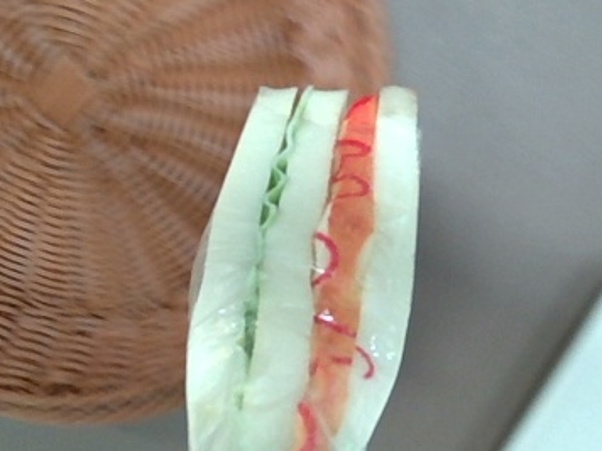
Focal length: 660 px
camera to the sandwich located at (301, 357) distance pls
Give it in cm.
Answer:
12.9 centimetres.
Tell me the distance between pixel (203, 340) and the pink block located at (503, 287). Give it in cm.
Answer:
No pink block in view, so I can't say.
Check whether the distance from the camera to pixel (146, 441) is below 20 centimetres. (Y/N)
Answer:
N
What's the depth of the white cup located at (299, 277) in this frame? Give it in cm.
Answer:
I don't see the white cup anywhere in the frame.
